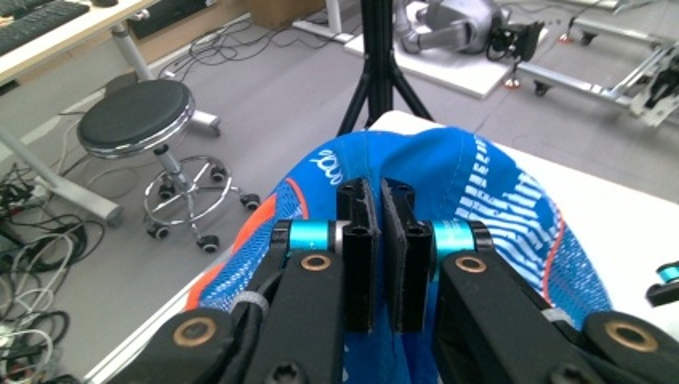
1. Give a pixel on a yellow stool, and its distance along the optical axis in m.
yellow stool not found
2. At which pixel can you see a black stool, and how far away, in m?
(136, 116), 0.94 m
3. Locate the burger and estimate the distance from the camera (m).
can't see any burger
